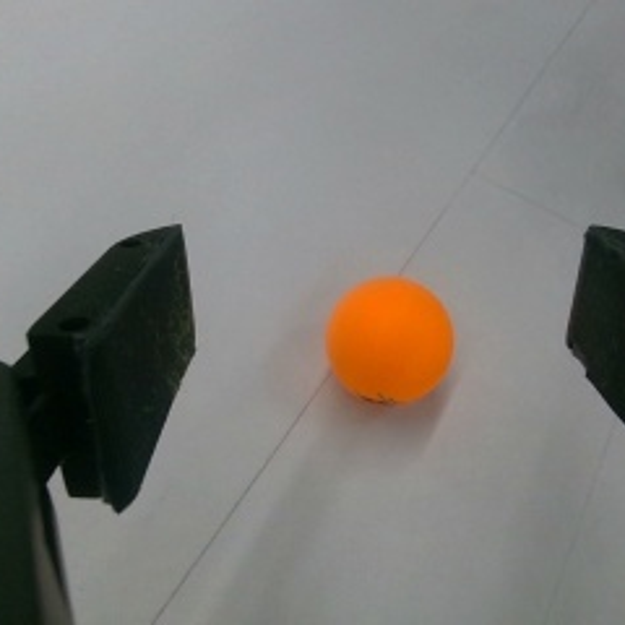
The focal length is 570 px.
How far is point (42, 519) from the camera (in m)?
0.057
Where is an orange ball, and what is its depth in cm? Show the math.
Location: (389, 329)
Edge pixels: (362, 396), (418, 284)
Size in the image = sqrt((418 - 362)^2 + (396 - 284)^2) = 125 px
Real size: about 3.7 cm
Distance from the camera = focal length * real size / size in the image = 570 * 3.7 / 125 = 16.9 cm
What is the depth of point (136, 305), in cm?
8.6
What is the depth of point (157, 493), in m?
0.165
